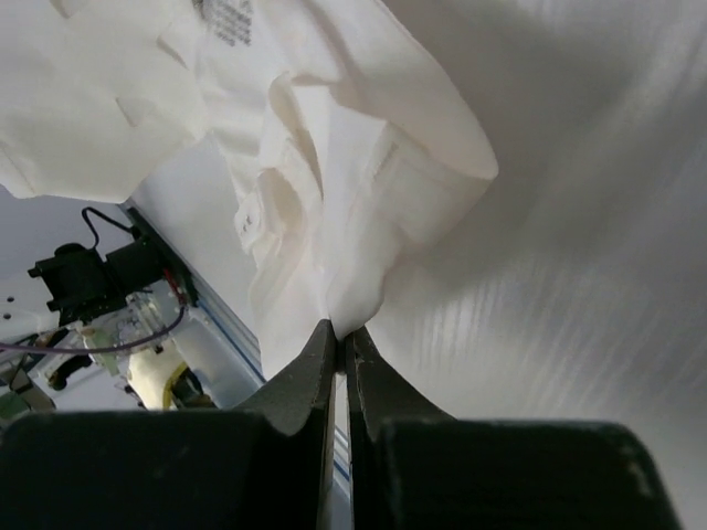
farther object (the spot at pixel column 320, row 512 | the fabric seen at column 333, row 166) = fabric seen at column 333, row 166
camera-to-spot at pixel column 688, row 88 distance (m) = 0.077
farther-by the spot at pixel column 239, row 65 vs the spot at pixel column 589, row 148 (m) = 0.065
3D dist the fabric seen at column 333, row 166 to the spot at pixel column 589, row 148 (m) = 0.060
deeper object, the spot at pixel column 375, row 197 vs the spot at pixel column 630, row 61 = spot at pixel column 375, row 197
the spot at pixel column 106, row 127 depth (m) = 0.204
